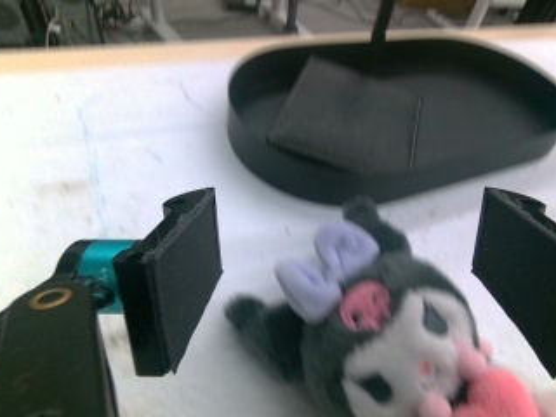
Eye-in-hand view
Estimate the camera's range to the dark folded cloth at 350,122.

Around 0.260 meters.

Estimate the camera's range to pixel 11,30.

Around 1.165 meters.

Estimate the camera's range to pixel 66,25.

Around 1.346 meters.

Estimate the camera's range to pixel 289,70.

Around 0.309 meters.

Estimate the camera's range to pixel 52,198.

Around 0.213 meters.

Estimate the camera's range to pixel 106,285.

Around 0.078 meters.

